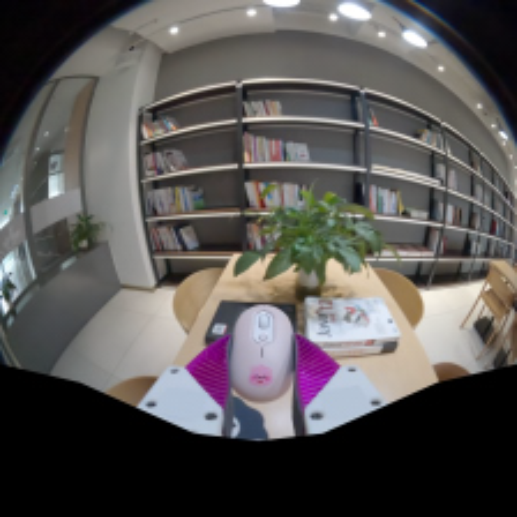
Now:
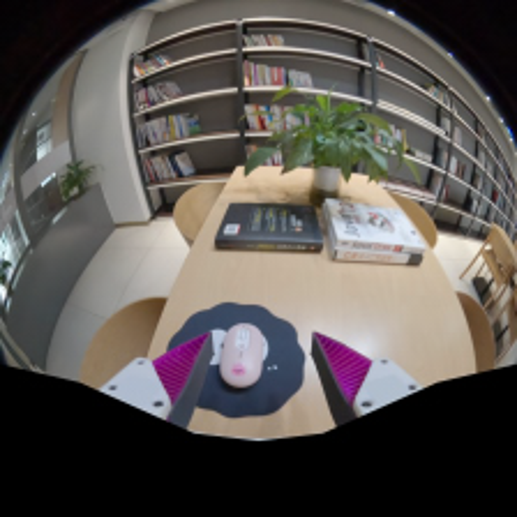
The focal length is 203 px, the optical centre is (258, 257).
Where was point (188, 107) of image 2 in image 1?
[193, 179]
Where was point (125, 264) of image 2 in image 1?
[129, 326]
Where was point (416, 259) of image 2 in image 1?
[391, 347]
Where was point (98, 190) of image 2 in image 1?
[106, 248]
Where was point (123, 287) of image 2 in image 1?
[125, 348]
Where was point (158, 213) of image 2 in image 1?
[162, 282]
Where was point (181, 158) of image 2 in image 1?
[185, 231]
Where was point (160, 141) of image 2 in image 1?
[166, 213]
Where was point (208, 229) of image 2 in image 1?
[201, 323]
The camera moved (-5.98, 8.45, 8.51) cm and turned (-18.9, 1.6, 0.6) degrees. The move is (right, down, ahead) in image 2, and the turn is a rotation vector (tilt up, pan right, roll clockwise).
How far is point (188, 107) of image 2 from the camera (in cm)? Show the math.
In image 1: (193, 179)
Lens distortion: too large to triangulate
Depth by eye: about 152.0 cm
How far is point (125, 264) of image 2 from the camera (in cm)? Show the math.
In image 1: (129, 326)
Lens distortion: too large to triangulate
Depth by eye: about 159.8 cm
